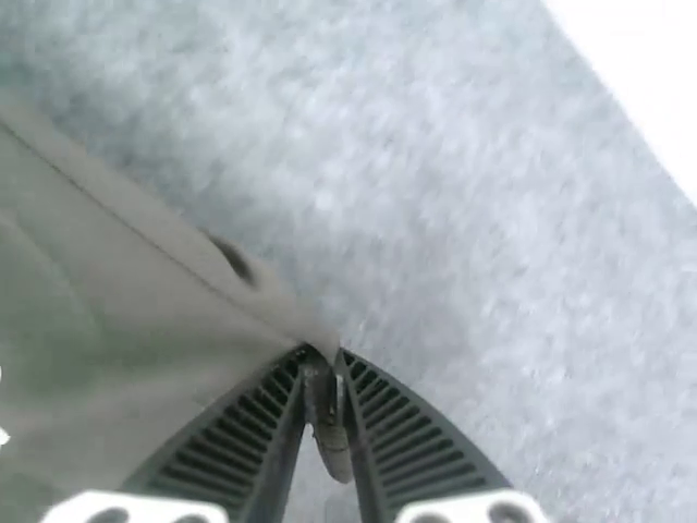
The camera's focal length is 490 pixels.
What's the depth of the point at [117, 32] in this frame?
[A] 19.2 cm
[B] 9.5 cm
A
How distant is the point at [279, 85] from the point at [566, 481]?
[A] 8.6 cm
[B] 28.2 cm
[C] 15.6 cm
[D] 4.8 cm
B
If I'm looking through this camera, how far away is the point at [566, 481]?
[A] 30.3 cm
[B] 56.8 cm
A
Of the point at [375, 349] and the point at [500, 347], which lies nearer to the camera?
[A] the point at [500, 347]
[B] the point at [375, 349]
B
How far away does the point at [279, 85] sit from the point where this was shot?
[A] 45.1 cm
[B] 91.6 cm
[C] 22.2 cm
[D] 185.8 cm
C
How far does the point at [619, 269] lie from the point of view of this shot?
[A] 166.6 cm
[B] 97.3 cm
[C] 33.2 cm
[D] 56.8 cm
C
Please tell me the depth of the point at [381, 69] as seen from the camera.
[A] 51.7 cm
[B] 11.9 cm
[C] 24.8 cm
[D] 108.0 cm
C
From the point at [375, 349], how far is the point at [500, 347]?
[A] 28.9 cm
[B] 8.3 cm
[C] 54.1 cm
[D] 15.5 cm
B
